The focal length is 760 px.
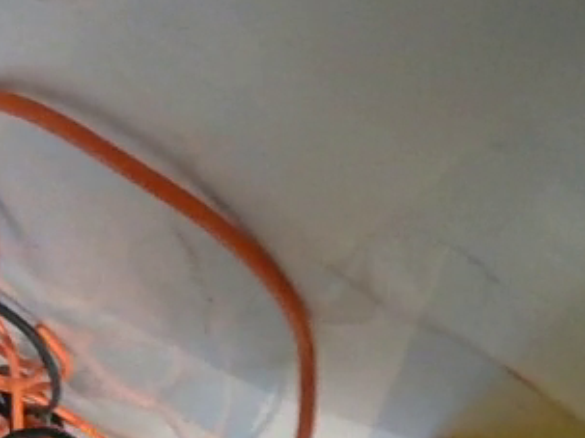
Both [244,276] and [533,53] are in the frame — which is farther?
[244,276]

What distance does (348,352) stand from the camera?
7.8cm

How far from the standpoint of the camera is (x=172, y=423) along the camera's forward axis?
15.1 cm

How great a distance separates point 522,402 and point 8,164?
0.188 feet

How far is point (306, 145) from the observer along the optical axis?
0.168 feet

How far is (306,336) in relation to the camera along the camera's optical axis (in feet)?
0.25

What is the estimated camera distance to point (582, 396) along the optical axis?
0.06 meters

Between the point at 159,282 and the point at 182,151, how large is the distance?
0.101 feet

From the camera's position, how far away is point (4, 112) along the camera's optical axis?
0.07 meters

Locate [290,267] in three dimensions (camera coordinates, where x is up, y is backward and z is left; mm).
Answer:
(-4, -68, 0)

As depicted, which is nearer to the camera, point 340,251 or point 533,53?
point 533,53

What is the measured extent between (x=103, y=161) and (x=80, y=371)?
0.10 metres

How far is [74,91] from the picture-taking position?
0.200 ft

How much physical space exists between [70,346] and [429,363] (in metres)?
0.09

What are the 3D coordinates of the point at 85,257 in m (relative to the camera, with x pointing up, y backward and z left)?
(-0.005, -0.094, 0.026)

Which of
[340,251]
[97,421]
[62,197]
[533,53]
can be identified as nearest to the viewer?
[533,53]

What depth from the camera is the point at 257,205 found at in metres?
0.06
